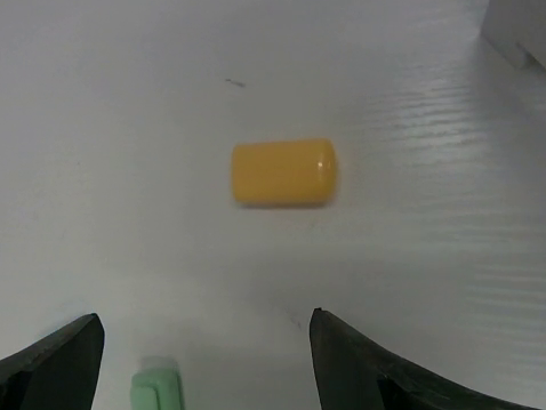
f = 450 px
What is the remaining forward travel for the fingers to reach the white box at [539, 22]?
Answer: 4 cm
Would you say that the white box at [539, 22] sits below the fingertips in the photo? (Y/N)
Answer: N
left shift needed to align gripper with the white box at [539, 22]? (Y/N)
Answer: N
